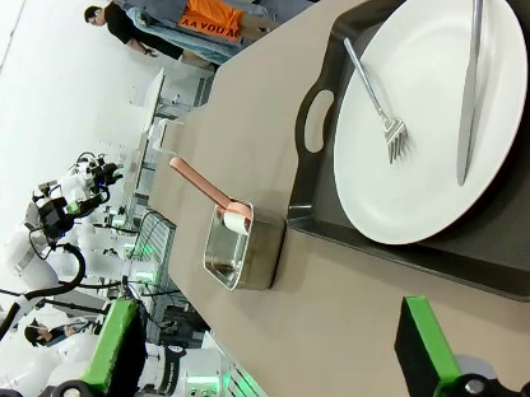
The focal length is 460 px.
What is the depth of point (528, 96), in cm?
31.6
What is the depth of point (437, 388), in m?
0.10
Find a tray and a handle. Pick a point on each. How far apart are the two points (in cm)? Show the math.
Tray: pixel (510, 248), depth ≈ 30.4 cm
Handle: pixel (179, 164), depth ≈ 66.2 cm
Gap across the image ≈ 32.3 cm
Depth gap = 66.2 − 30.4 = 35.8 cm
Distance = √(gap across the image² + depth gap²) = √(32.3² + 35.8²) = 48.2 cm
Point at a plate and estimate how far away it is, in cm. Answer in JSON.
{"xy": [401, 202], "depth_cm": 41.2}
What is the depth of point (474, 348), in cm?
31.3
